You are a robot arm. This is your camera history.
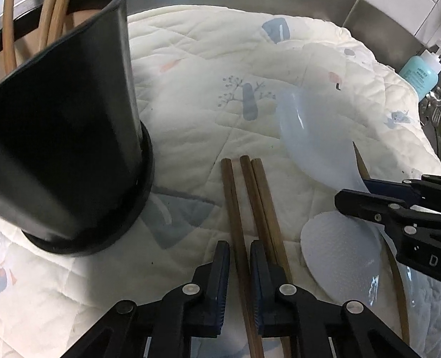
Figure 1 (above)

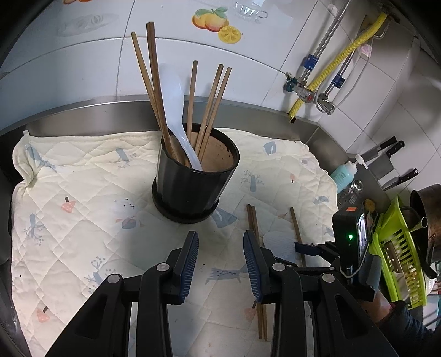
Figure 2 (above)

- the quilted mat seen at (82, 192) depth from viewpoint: 21.0 cm
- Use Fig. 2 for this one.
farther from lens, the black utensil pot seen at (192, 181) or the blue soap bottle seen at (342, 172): The blue soap bottle
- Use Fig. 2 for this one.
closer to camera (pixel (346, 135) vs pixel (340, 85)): Pixel (340, 85)
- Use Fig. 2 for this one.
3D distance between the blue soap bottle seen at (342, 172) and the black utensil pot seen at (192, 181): 49.6 cm
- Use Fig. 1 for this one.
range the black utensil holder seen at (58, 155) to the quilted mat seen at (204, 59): 19.0 cm
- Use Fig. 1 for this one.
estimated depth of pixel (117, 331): 5.3 cm
